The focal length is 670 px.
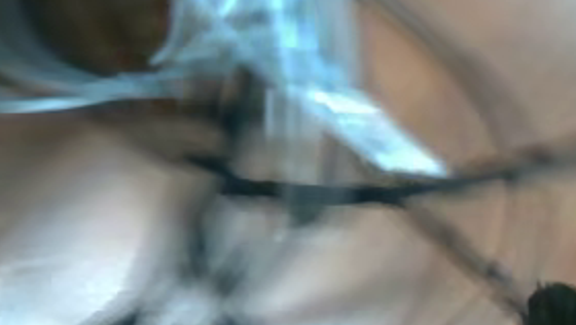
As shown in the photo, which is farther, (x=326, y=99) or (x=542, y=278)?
(x=542, y=278)

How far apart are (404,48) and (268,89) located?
5.3cm

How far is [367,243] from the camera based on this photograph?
215 mm

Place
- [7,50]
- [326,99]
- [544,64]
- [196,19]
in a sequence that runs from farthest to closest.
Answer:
[544,64] > [326,99] > [196,19] > [7,50]

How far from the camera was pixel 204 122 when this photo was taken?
18.5 centimetres

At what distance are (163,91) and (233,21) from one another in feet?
0.096

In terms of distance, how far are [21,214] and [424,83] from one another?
133 millimetres

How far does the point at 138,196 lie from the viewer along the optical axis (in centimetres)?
17.7

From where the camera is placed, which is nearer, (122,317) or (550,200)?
(122,317)

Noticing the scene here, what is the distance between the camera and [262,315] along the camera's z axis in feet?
0.650

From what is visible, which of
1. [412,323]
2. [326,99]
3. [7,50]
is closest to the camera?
[7,50]

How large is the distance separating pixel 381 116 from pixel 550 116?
8.0cm

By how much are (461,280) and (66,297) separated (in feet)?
0.436

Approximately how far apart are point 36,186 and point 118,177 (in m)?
0.021

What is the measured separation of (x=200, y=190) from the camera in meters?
0.186

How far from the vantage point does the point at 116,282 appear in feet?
0.577

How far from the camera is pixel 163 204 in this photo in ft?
0.593

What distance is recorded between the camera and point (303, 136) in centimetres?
20.2

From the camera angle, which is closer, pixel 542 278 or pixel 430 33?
pixel 430 33

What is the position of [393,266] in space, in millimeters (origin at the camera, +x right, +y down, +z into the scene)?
(34, 33, 222)

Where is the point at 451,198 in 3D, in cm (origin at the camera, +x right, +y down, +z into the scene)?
(5.5, 1.2, 23.2)

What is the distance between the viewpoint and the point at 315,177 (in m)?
0.205

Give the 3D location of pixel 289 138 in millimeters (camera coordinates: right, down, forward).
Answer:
(0, -7, 199)
